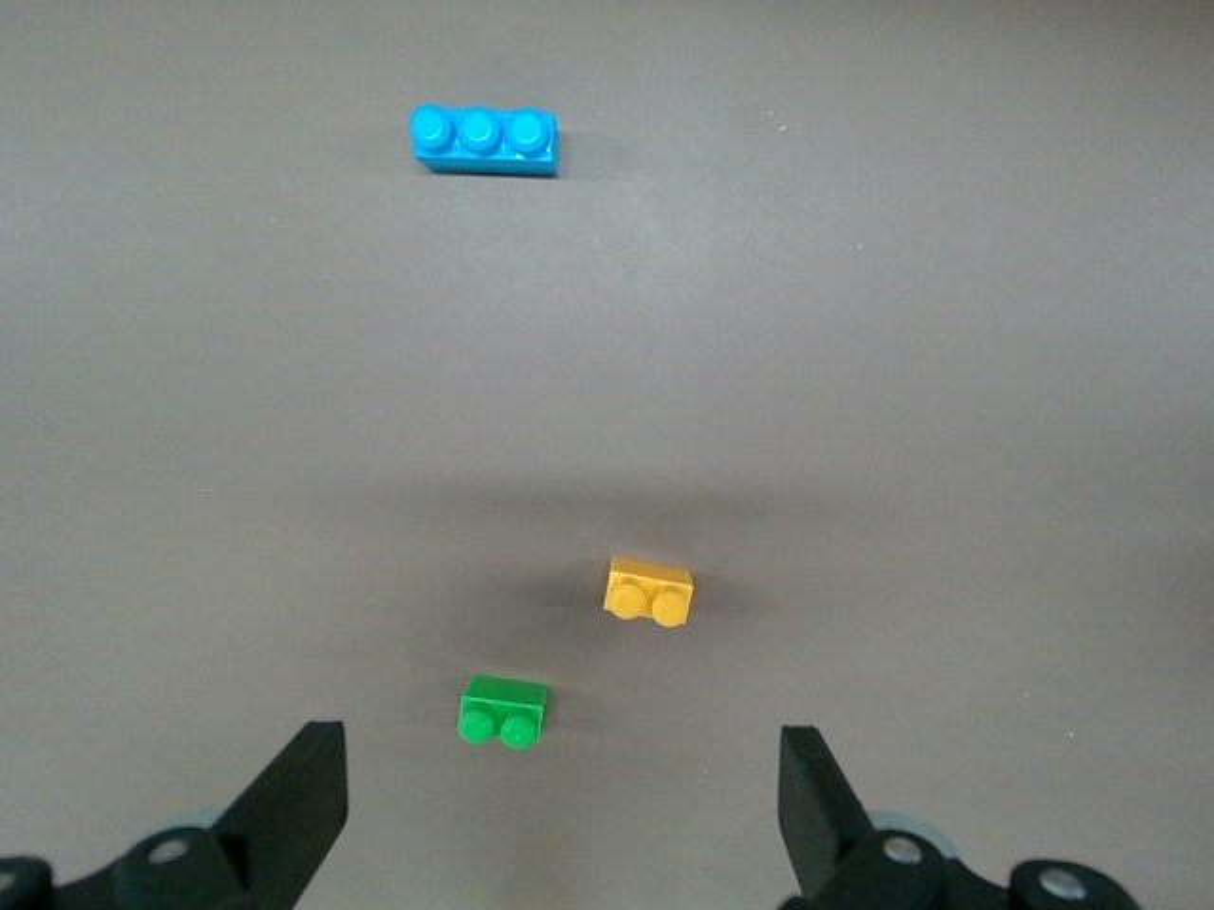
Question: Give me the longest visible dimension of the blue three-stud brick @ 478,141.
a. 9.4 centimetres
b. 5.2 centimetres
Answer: a.

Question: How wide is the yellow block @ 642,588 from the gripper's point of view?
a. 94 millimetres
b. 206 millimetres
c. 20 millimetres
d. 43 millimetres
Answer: d.

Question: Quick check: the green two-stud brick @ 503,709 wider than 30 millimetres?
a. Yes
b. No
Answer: a.

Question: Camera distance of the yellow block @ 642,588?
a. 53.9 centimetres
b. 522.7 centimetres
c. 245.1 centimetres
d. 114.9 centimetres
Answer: a.

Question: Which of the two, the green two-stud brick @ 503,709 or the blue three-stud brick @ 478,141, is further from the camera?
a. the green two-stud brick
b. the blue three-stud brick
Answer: a.

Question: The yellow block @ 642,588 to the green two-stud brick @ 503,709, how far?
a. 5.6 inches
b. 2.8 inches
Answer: a.

